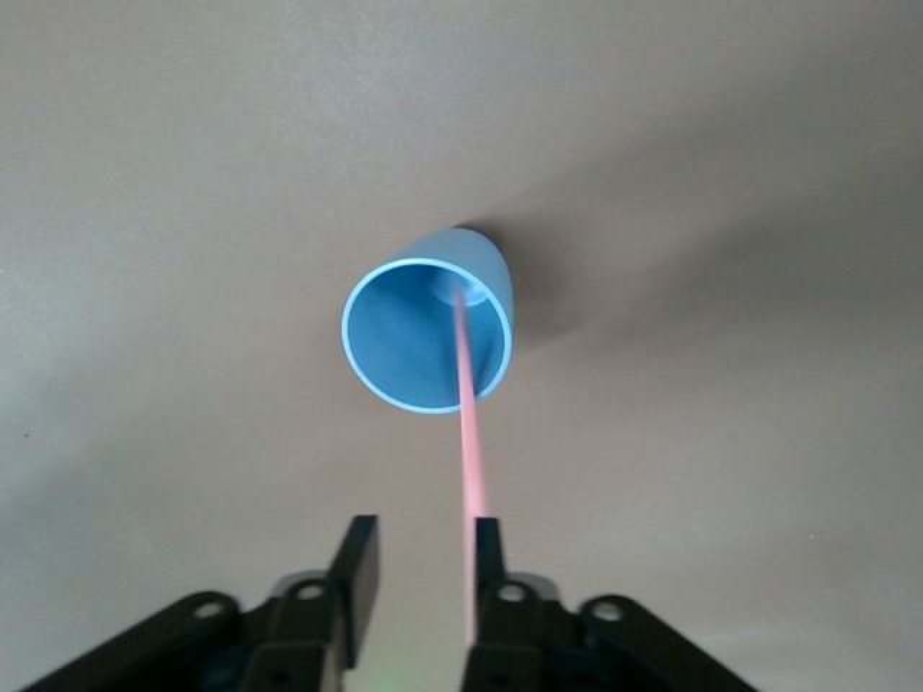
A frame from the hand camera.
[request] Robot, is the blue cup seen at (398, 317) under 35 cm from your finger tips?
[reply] Yep.
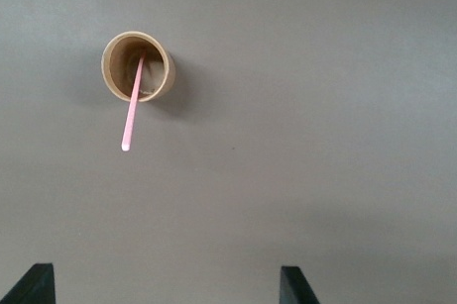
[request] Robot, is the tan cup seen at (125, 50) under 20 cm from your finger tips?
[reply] Nope.
